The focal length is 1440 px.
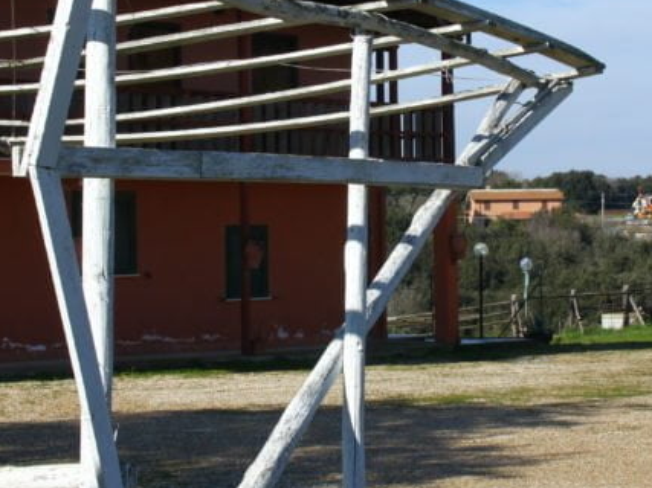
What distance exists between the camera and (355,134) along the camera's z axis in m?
5.68

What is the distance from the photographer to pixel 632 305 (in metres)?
33.2

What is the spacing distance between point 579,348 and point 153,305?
7614 mm

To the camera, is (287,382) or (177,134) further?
(287,382)

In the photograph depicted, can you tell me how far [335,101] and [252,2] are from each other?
1714cm

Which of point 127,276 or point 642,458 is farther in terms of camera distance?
point 127,276

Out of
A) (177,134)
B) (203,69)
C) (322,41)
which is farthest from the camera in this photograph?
(322,41)

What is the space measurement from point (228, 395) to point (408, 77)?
1032 cm

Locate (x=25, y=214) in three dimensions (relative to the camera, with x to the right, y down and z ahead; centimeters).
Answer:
(-416, -42, 2011)

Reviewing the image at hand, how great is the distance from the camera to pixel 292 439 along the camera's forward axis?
515cm

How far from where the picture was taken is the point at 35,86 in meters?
6.39

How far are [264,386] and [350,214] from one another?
12215 mm

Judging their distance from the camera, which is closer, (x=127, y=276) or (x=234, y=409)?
(x=234, y=409)

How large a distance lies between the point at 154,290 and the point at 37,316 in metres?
1.93

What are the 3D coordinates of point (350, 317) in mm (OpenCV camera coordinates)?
(93, 279, 5457)

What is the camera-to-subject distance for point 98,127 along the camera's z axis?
447 centimetres

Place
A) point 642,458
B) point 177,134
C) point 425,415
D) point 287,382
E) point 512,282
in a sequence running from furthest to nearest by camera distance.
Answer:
point 512,282, point 287,382, point 425,415, point 642,458, point 177,134

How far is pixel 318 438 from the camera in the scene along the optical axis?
42.3ft

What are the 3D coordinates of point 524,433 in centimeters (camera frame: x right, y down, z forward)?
(180, 172, 1304)

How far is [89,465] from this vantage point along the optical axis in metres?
4.07

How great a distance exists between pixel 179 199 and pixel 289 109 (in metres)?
2.16

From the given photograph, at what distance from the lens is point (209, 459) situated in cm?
1155

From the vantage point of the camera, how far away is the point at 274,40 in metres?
23.1
